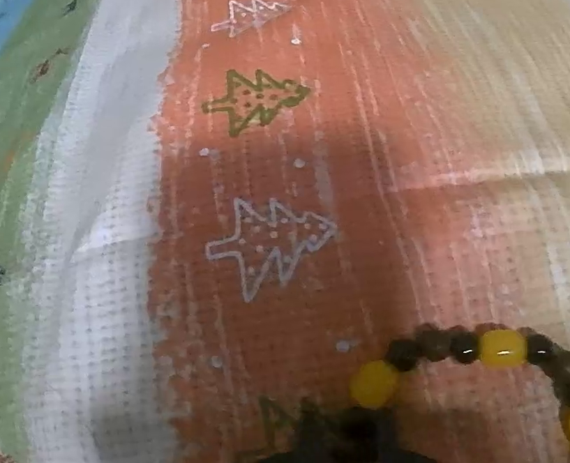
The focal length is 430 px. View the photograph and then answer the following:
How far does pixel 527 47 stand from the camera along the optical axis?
0.163 metres

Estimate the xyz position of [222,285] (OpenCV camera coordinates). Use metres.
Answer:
(-0.020, 0.017, 0.136)

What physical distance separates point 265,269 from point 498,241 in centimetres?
7.5

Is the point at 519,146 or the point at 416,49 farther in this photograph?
the point at 416,49

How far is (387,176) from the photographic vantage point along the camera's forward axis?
0.144m

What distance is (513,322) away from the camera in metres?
0.113

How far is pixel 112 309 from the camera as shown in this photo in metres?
0.141

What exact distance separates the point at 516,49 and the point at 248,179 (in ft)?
0.435

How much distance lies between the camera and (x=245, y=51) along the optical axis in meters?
0.190

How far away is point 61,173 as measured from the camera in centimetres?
18.3

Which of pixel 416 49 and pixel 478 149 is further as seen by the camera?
pixel 416 49

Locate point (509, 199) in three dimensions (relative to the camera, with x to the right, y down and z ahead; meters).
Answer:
(0.074, -0.013, 0.131)

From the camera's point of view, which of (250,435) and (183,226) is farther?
(183,226)

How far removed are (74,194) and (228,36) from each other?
10.3cm

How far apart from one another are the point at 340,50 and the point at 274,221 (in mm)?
89

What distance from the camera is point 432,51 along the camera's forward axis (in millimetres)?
169

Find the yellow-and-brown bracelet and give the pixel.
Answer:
[506, 420]

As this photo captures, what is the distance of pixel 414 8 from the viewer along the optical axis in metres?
0.186
